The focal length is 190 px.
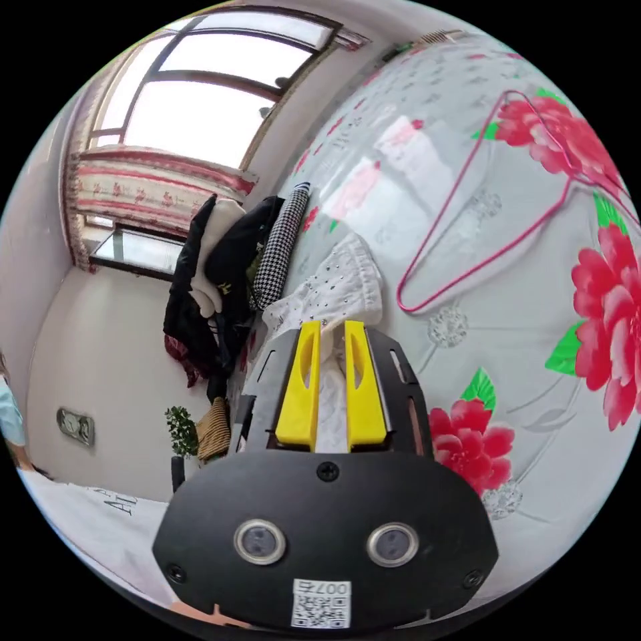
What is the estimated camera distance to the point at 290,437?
0.06 metres

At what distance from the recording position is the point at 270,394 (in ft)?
0.24

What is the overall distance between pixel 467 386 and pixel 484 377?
0.67 inches

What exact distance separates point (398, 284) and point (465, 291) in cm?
7.6

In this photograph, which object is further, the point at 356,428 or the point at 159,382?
the point at 159,382

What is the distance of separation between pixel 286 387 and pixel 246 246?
23.67 inches

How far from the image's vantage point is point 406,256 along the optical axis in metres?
0.20

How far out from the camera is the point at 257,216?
557 mm

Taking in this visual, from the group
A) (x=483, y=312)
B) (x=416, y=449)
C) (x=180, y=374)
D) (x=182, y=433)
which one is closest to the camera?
(x=416, y=449)

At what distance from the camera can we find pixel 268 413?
6.6cm

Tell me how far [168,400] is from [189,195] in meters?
1.93

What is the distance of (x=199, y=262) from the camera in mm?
509

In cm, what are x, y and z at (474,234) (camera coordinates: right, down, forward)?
(14.9, -9.2, 13.4)

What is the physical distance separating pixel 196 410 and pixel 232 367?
861 millimetres

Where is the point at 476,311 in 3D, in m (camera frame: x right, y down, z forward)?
(0.132, -0.014, 0.130)

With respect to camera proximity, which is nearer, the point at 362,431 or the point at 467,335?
the point at 362,431

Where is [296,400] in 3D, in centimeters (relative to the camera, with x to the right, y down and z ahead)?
(-1.1, 2.9, 7.2)

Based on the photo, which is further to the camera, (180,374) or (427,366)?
(180,374)

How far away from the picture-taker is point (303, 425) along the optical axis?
0.205ft

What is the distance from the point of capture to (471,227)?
0.450ft

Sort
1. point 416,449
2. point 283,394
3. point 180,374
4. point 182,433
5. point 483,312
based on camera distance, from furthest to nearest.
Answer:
1. point 180,374
2. point 182,433
3. point 483,312
4. point 283,394
5. point 416,449

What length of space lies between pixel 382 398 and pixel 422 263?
0.17 m

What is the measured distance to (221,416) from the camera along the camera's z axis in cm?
80.9
